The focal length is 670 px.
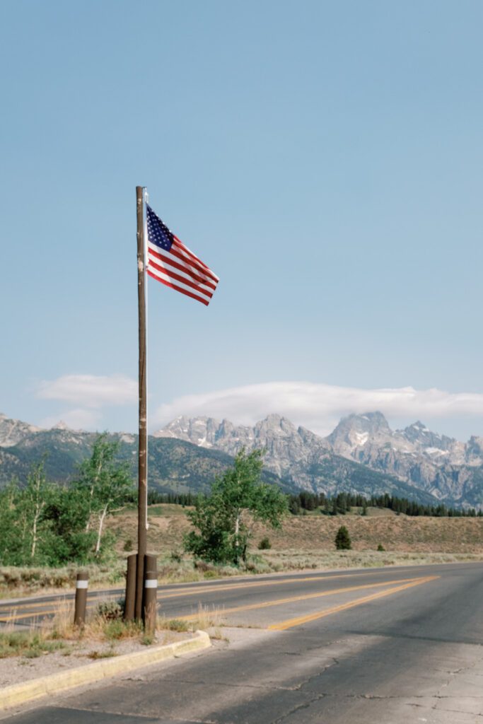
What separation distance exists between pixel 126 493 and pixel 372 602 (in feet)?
103

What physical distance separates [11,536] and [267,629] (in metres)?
34.4

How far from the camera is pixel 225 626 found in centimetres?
1426

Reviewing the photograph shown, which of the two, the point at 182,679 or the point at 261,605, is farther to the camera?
the point at 261,605

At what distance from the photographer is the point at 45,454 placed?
47.2 meters

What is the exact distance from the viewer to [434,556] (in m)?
73.2

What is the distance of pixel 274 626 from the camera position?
1459 centimetres

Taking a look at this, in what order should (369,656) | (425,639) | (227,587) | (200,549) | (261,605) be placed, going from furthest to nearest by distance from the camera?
(200,549)
(227,587)
(261,605)
(425,639)
(369,656)

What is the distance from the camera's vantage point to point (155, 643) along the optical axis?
34.7 feet

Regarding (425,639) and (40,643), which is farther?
(425,639)

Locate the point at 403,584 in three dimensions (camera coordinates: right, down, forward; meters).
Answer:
(7.17, 9.85, 29.72)

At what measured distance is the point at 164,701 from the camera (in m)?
7.52

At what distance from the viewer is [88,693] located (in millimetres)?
7996

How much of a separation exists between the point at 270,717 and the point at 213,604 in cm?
1270

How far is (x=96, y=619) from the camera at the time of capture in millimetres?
12086

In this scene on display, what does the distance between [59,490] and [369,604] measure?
106 feet

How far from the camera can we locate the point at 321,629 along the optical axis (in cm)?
1423

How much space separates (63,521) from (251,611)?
31799mm

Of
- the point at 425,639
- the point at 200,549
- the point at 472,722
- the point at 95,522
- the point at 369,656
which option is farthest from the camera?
the point at 95,522

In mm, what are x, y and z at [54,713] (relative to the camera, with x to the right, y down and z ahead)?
(-1965, 3682, 7039)

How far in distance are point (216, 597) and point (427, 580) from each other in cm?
1538

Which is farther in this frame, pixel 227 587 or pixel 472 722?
pixel 227 587

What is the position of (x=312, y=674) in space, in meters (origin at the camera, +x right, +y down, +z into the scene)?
(0.98, 4.32, 9.26)
